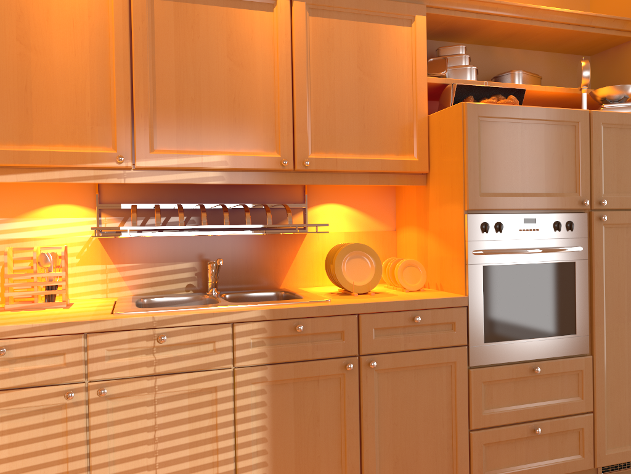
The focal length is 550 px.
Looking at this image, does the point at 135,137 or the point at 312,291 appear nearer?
the point at 135,137

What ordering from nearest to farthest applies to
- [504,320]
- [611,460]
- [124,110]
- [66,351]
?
1. [66,351]
2. [124,110]
3. [504,320]
4. [611,460]

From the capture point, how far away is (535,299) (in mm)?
2187

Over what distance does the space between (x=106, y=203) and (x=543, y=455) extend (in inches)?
80.6

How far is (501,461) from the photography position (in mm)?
2144

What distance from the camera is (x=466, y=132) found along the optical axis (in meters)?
2.08

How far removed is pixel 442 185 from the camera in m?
2.24

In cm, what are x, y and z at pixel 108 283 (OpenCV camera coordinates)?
(-85, 19, 224)

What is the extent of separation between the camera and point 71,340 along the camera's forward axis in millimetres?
1652

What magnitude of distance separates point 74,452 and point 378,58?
5.94ft

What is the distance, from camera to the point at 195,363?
1766 millimetres

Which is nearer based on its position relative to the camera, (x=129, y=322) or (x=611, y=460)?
(x=129, y=322)

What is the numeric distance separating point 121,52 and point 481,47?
5.86 ft

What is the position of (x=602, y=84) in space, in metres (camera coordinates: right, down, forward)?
(1.54, -0.82, 2.93)

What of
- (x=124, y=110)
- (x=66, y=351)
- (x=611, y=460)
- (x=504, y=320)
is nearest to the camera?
(x=66, y=351)

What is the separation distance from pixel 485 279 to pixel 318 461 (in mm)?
921

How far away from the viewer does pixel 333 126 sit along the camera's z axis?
2.20 meters

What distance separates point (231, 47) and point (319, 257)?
990 mm

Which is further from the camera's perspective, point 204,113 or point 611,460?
point 611,460

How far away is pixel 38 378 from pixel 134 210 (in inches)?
26.5

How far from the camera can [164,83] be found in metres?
2.00

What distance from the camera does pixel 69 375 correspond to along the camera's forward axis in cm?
165

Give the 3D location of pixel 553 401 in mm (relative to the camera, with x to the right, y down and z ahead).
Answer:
(963, 666, 2216)
